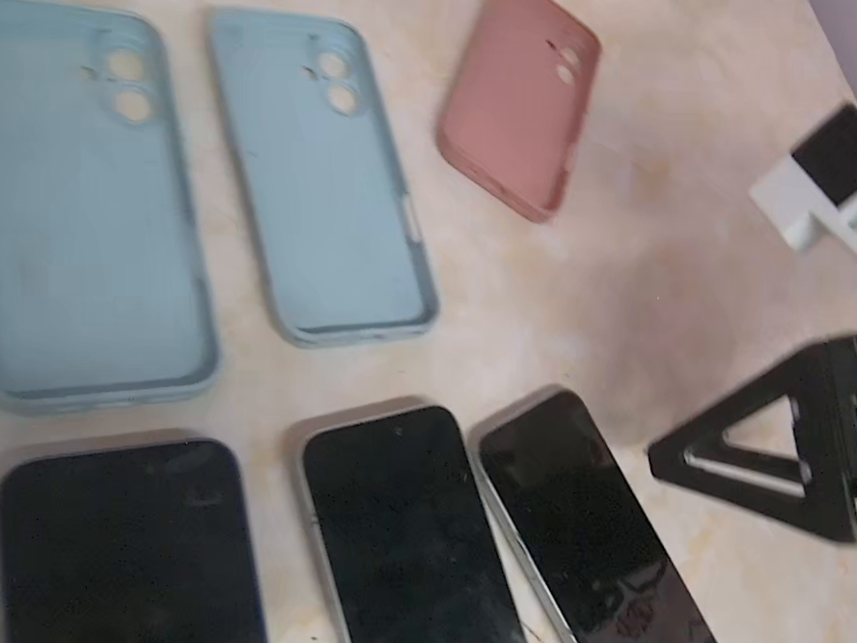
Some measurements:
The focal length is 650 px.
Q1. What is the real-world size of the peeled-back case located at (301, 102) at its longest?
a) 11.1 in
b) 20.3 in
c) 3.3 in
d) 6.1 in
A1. d) 6.1 in

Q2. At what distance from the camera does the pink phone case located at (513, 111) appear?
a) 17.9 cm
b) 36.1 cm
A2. b) 36.1 cm

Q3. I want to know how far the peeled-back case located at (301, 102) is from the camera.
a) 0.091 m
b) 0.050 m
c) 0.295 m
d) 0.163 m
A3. c) 0.295 m

